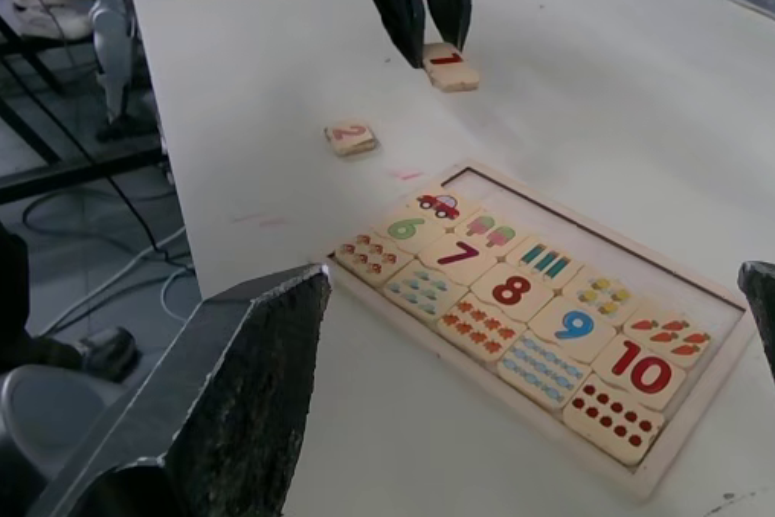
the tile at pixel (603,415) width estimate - 1.4 in.
